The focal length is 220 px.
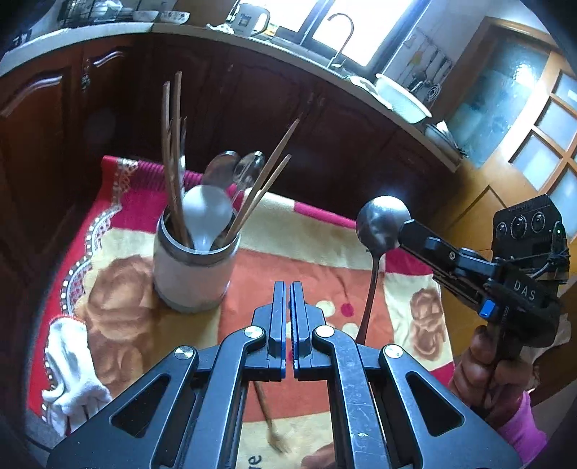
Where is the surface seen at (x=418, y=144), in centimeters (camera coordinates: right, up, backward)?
(66.7, 46.2, -90.4)

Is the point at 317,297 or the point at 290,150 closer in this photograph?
the point at 317,297

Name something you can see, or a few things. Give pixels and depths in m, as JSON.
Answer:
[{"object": "white utensil jar", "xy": [194, 274], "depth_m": 0.196}, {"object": "patterned cloth", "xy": [306, 245], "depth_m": 0.406}, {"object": "metal spoon", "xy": [378, 231], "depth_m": 0.140}]

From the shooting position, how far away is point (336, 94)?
775 mm

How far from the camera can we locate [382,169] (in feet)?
3.413

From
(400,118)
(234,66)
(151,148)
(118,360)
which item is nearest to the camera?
(118,360)

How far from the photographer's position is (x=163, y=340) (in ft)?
0.715

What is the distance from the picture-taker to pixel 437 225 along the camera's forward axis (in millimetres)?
1078

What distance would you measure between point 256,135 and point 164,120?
33.18 inches

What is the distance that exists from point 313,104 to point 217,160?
0.800m

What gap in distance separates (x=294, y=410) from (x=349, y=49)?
5.592ft

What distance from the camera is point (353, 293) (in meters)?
0.403

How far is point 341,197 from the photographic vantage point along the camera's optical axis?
1.192 metres

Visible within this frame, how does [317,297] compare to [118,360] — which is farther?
[317,297]

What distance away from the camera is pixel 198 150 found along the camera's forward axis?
973 millimetres

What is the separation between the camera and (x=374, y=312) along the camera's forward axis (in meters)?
0.396

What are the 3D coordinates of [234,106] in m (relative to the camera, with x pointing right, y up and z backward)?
(-0.219, 0.555, -0.818)

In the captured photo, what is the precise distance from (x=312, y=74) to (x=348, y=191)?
641 millimetres
